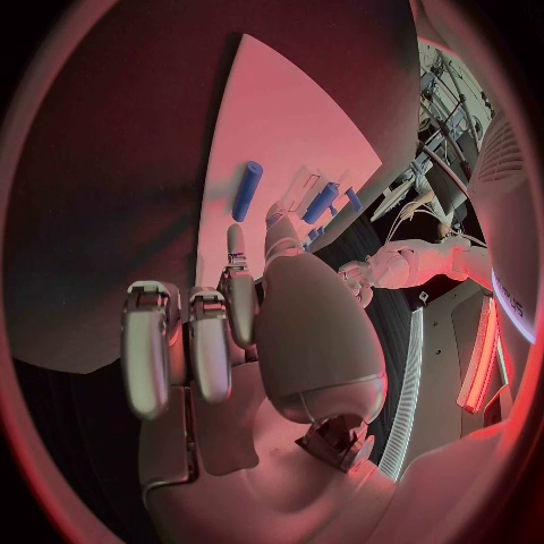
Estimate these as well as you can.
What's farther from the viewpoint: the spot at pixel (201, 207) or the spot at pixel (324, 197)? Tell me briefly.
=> Farther: the spot at pixel (324, 197)
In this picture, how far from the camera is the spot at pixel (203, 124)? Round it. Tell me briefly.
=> 8 cm.
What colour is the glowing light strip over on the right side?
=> The glowing strip on the right is red.
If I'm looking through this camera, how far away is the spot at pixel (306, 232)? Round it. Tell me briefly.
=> Around 35 cm.
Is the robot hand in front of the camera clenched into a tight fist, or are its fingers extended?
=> Its fingers are extended rather than clenched into a tight fist.
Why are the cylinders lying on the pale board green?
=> The cylinders on the pale board are actually blue, not green.
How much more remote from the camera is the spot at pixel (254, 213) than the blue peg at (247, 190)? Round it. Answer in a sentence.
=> The spot at pixel (254, 213) is farther by 6 cm.
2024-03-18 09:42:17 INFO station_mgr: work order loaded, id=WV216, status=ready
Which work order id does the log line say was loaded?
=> WV216
